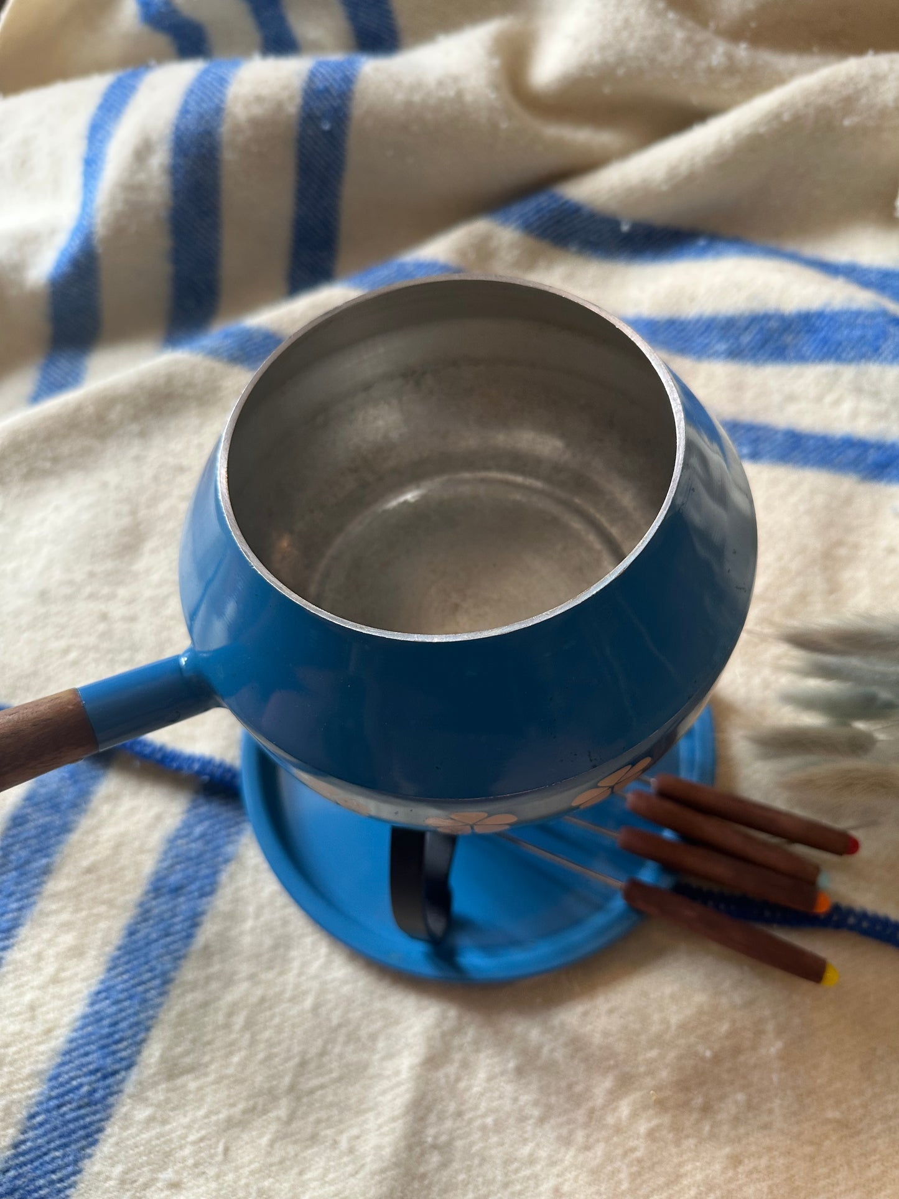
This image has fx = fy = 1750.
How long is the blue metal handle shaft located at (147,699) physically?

0.041 meters

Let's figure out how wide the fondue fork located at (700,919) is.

0.010 meters

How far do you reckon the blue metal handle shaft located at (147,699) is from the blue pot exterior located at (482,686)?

0.119 meters

